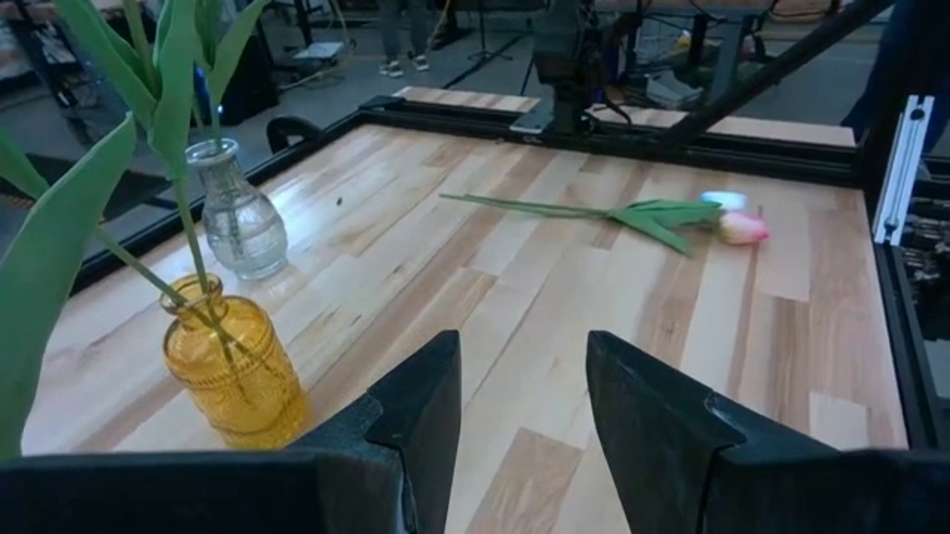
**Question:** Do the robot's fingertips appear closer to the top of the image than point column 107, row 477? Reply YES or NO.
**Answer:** YES.

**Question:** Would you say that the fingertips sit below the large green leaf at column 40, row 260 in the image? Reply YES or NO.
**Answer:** YES.

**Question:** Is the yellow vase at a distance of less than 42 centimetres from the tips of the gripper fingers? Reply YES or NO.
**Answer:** YES

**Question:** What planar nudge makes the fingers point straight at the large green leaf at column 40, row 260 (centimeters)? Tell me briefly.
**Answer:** Just 11.2 centimetres left and 2.0 centimetres up.

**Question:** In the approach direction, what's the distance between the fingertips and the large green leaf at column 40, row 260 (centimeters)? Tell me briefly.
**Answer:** About 0.8 centimetres along the axis.

